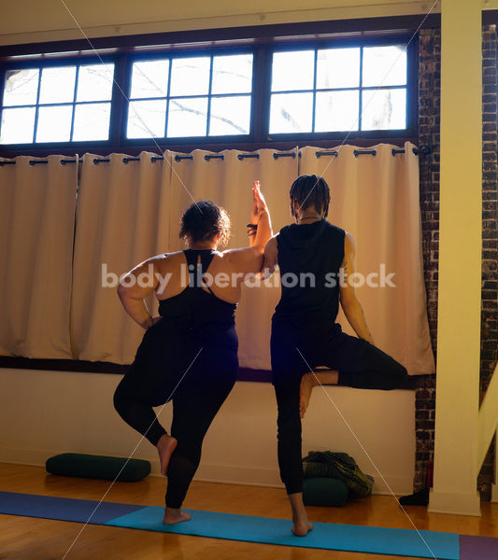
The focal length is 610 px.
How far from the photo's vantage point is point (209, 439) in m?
4.34

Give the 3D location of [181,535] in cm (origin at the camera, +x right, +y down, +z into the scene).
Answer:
(-30, 115, 274)

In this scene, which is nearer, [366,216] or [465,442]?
[465,442]

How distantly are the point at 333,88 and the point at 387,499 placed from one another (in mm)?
2902

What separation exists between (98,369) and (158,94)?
2.20m

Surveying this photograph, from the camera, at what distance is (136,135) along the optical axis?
190 inches

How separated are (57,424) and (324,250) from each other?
2.83m

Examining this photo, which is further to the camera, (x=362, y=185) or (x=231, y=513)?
(x=362, y=185)

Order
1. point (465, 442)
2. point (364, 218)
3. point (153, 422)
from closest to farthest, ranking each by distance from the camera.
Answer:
point (153, 422) < point (465, 442) < point (364, 218)

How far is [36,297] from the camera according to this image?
463 centimetres

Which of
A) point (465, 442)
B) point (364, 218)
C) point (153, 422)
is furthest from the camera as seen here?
point (364, 218)

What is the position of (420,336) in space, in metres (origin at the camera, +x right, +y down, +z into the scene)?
(1.13, 0.37, 4.01)

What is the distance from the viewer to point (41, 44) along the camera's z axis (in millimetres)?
5012

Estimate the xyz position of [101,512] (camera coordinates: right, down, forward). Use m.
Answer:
(-0.75, 1.19, 3.11)

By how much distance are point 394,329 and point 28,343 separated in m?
2.72

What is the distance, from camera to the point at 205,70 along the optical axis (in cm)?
479

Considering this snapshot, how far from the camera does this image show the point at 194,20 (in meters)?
4.71

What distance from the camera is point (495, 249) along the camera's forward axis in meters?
4.11

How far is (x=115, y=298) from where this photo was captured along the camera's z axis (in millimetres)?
4504

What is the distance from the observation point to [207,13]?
15.4 ft

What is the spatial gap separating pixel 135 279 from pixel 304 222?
2.78ft

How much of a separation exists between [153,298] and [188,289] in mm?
1682

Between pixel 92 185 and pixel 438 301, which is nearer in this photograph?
pixel 438 301
